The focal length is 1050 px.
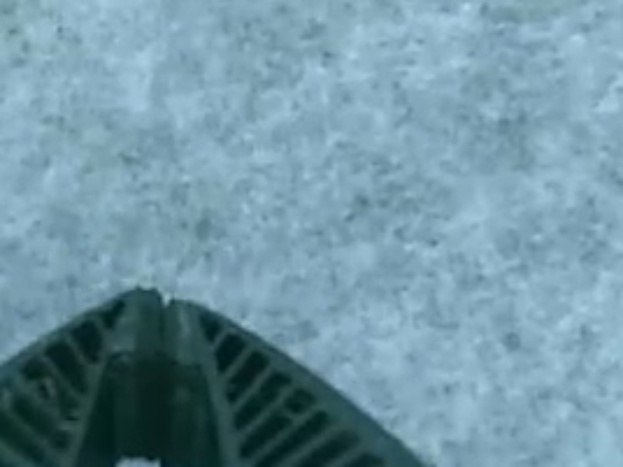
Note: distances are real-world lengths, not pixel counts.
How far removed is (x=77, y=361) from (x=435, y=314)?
0.157ft

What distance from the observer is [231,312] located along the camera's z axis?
13.7 cm

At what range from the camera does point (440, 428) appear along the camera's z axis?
13.5 centimetres

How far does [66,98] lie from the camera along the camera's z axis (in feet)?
0.455

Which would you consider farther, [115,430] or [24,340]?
[24,340]

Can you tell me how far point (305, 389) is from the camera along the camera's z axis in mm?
107

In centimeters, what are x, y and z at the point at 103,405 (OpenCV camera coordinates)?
(-2.1, 1.7, 10.6)

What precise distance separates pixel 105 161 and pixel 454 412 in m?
0.055

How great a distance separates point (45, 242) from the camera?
13.8 cm

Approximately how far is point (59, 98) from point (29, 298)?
0.027 meters

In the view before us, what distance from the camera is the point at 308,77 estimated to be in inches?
5.43

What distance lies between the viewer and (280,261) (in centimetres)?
13.7

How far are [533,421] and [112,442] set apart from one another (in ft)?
0.176

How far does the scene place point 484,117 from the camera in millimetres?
137

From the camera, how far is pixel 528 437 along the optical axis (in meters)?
0.135

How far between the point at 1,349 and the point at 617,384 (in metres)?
0.078

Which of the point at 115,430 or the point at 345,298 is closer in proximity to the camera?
the point at 115,430

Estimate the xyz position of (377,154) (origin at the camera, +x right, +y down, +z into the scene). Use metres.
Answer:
(0.009, -0.010, 0.137)

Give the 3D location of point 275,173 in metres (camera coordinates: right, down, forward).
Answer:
(-0.005, -0.008, 0.138)

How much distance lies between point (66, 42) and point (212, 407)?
0.060 meters
